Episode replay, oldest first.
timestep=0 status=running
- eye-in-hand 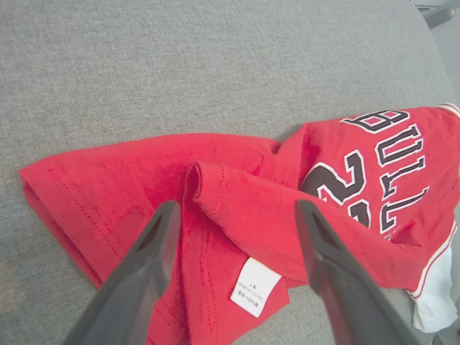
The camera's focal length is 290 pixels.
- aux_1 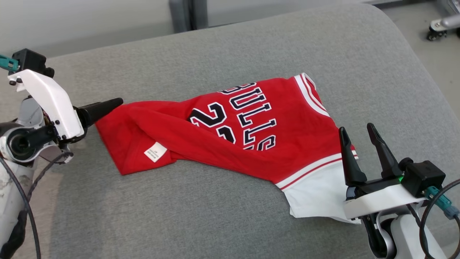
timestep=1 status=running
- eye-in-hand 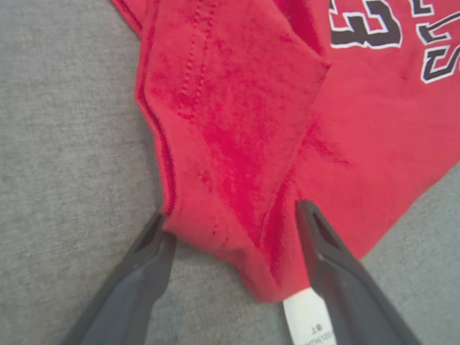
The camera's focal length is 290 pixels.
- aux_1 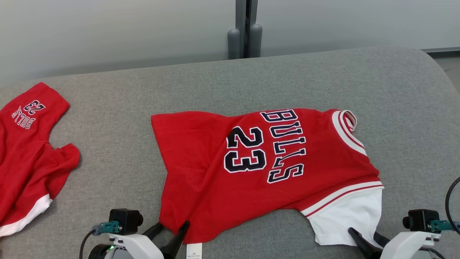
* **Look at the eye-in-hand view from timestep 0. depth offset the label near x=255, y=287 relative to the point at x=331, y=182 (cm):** -3.1
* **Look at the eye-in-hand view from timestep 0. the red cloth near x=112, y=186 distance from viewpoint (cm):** 15.4
